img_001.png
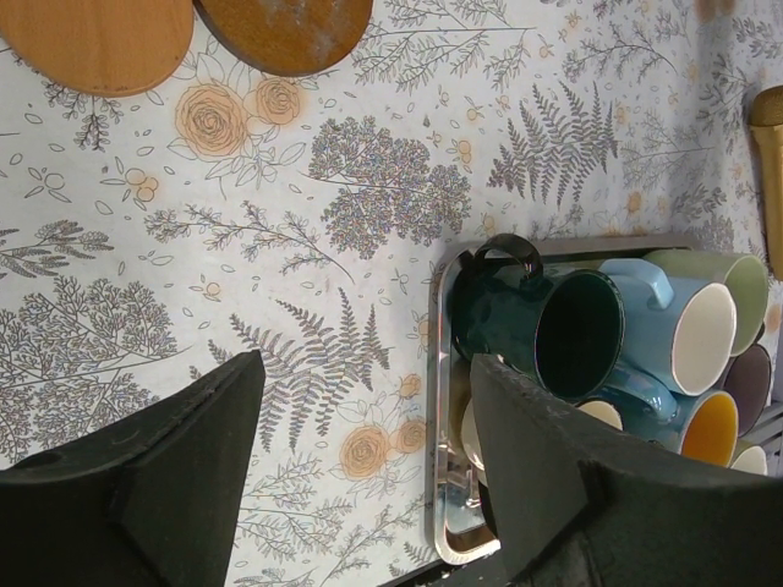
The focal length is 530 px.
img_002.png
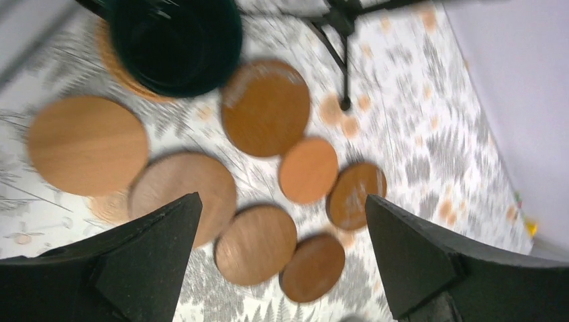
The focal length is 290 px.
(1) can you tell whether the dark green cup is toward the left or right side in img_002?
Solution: Left.
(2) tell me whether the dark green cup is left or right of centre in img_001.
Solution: Right.
